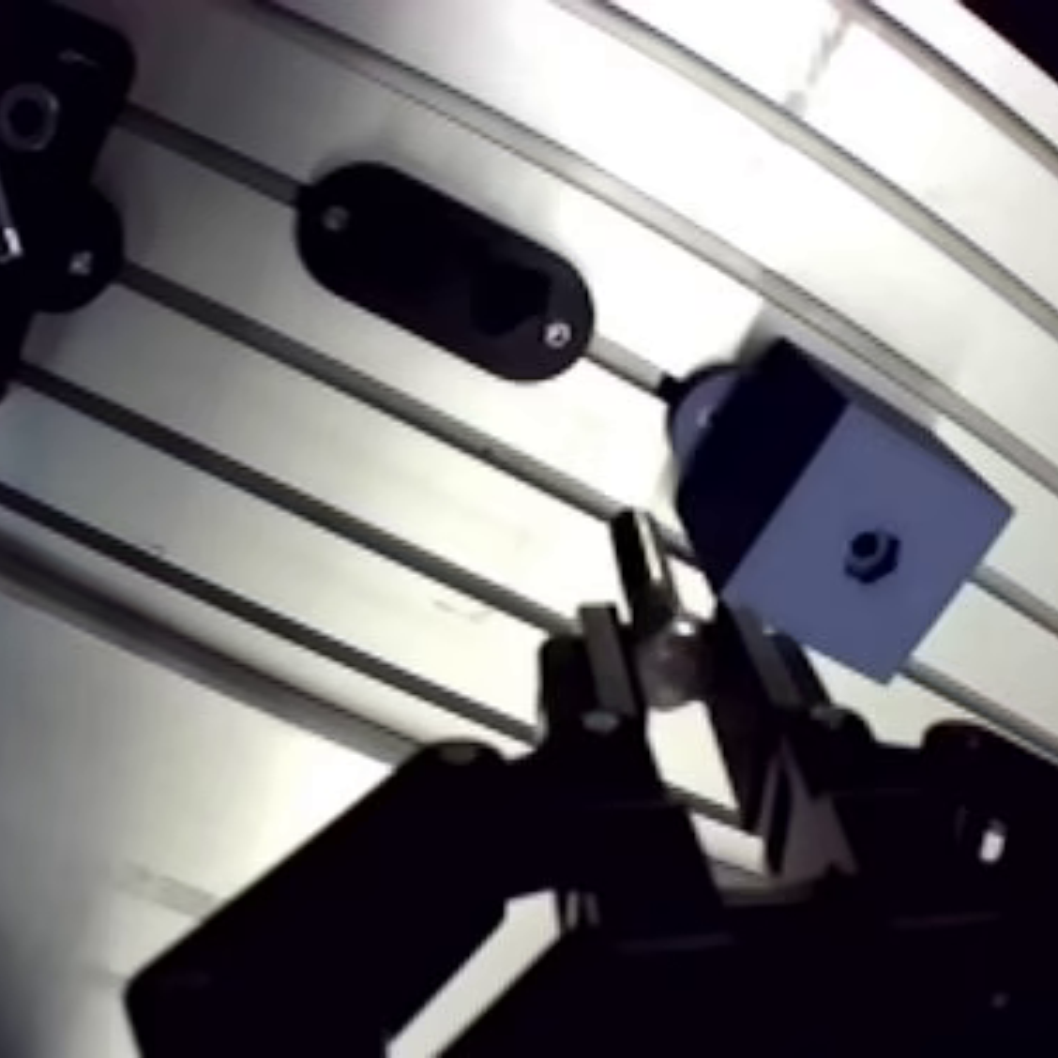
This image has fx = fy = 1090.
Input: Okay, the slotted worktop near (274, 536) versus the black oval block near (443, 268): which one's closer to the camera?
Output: The black oval block is closer.
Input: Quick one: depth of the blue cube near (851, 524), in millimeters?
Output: About 316 millimeters.
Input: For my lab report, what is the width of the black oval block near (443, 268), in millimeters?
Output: Maybe 45 millimeters.
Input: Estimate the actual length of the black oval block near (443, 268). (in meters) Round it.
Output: That's around 0.11 meters.
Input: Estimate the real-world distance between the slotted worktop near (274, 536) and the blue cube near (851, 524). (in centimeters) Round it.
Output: Straight line: 20 centimeters.
